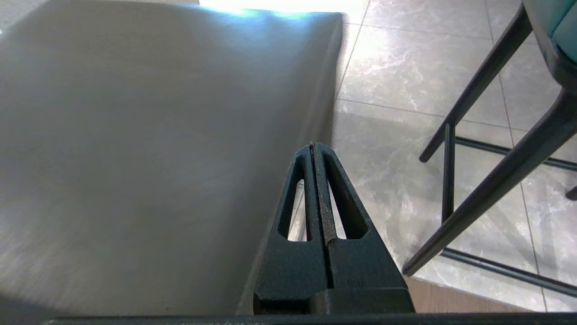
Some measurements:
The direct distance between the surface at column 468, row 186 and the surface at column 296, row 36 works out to 30.9 inches.
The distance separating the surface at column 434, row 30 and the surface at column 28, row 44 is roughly 62.5 inches.
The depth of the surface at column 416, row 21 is 58.9 inches.
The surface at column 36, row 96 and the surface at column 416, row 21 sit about 65.2 inches from each other.
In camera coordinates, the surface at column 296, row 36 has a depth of 12.5 inches.
